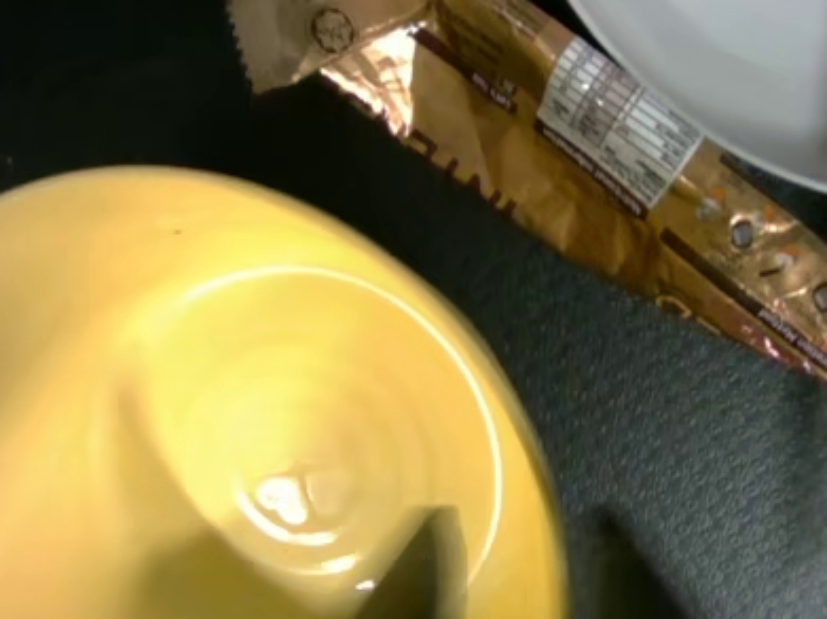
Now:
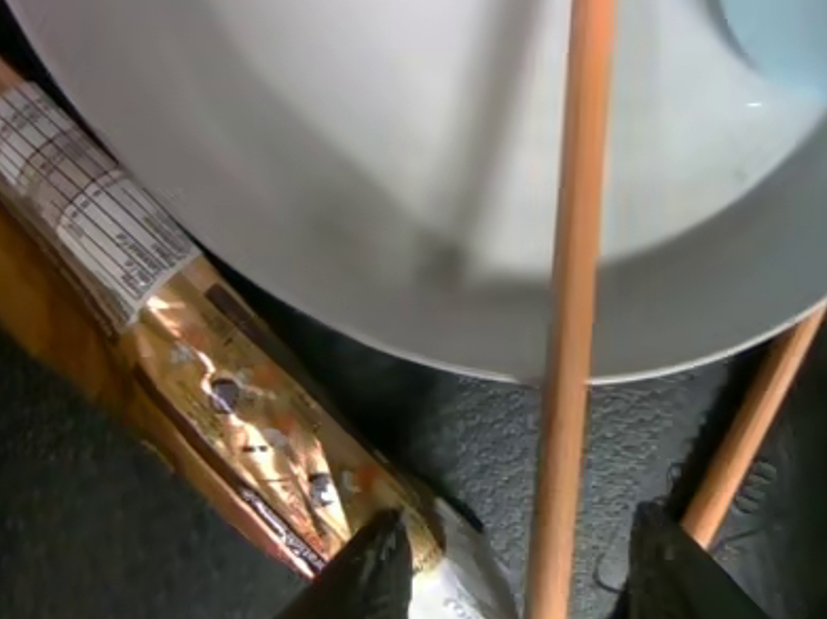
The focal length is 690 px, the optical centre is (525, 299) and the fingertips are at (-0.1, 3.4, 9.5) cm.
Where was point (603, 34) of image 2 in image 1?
out of view
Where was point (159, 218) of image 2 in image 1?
[677, 110]
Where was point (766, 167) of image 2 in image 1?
out of view
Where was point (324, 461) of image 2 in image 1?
[823, 274]
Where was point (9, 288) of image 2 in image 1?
[549, 202]
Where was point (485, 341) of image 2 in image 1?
out of view
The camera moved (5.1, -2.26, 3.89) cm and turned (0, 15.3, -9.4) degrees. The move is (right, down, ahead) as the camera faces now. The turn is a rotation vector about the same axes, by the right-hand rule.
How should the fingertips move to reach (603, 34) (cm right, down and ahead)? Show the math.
Match in image 1: out of view, so can't triangulate
Depth: about 11.9 cm
Right of the camera = (x - centre x) * depth / focal length = (603 - 525) * 11.9 / 690 = 1.3 cm
Down from the camera = (y - centre y) * depth / focal length = (34 - 299) * 11.9 / 690 = -4.6 cm
From the fingertips = (right, down, depth) - fingertips = (1.3, -4.6, 11.9) - (-0.1, 3.4, 9.5) = (1.4, -8.0, 2.4) cm
If I closed now, would that point be between the fingertips? no
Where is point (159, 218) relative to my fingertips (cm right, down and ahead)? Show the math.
Match in image 1: (677, 110)
Lens distortion: small
Without the rotation = (677, 110) rotated by (0, -15.3, 9.4) degrees = (519, 127)
Shift in x = 519 - 159 = 360 px
Pixels from centre = 519 - 525 = -6 px
Depth = (focal length * move right - pixels from centre * move ahead) / shift = (690 * 5.1 - (-6) * 3.89) / 360 = (3519 - (-23.34)) / 360 = 3542.34 / 360 = 9.8 cm
Right of the camera = (x - centre x) * depth / focal length = (159 - 525) * 9.8 / 690 = -5.2 cm
Down from the camera = (y - centre y) * depth / focal length = (218 - 299) * 9.8 / 690 = -1.2 cm
From the fingertips = (right, down, depth) - fingertips = (-5.2, -1.2, 9.8) - (-0.1, 3.4, 9.5) = (-5.1, -4.6, 0.3) cm
If I closed now, would that point be between the fingertips? no
